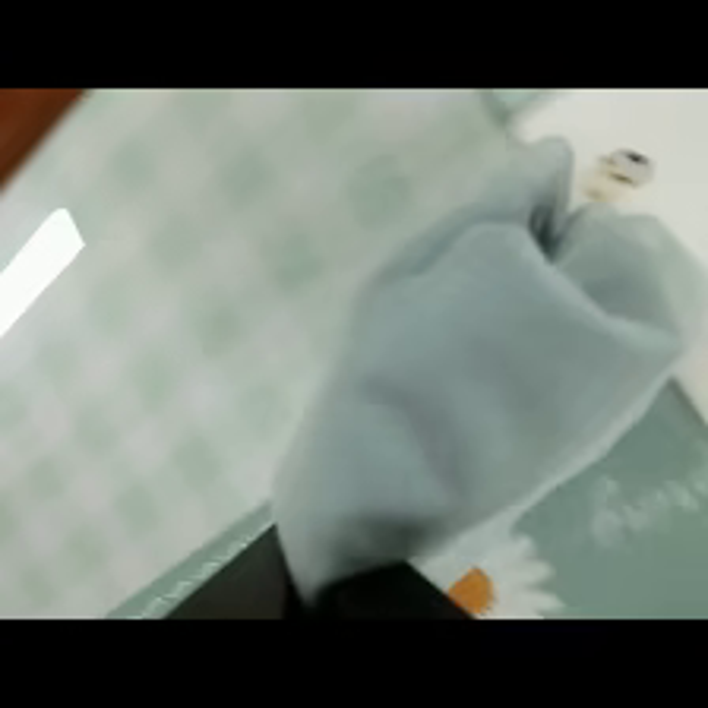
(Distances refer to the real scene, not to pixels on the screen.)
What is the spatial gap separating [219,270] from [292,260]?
2.56 inches

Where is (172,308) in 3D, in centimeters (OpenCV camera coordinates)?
(-11.2, -7.0, 59.8)

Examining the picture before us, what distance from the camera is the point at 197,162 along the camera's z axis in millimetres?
574

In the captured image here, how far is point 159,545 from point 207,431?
117 millimetres

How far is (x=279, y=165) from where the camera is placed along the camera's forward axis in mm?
544

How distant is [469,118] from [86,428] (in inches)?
16.15

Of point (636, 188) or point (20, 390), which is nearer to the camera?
point (636, 188)

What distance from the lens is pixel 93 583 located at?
66.8 centimetres

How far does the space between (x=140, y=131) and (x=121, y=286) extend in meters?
0.13

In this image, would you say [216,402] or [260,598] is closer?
[260,598]

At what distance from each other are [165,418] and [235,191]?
7.72 inches

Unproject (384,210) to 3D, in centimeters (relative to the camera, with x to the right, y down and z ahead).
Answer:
(5.4, -13.0, 51.2)

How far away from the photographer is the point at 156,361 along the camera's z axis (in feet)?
2.00

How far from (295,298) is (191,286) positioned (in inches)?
3.75

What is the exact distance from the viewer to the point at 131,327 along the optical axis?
61.9 cm

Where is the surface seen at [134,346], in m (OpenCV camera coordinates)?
(-0.148, -0.040, 0.619)

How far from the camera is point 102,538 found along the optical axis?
657 mm

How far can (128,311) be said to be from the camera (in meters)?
0.62

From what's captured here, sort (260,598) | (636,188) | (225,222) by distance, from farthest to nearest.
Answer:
(225,222) > (636,188) > (260,598)

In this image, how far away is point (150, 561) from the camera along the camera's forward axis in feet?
2.09

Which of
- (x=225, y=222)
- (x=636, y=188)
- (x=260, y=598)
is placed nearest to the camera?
(x=260, y=598)

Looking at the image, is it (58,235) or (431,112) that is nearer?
(431,112)

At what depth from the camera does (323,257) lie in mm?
534
